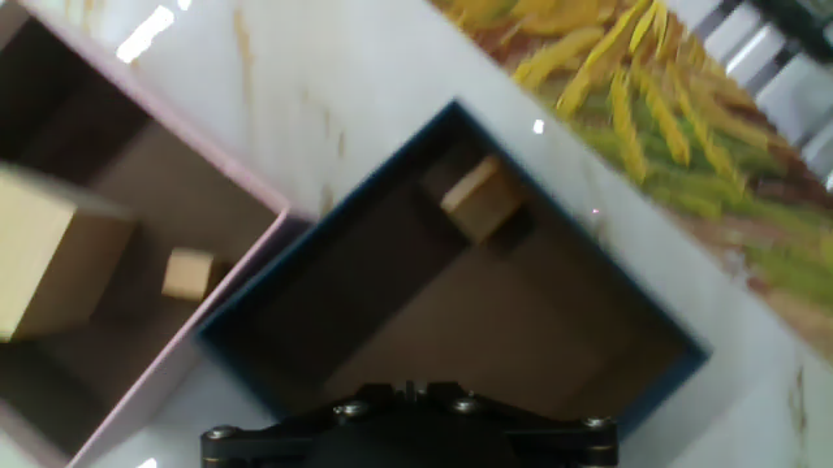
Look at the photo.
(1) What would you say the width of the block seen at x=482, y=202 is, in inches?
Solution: 1.3 in
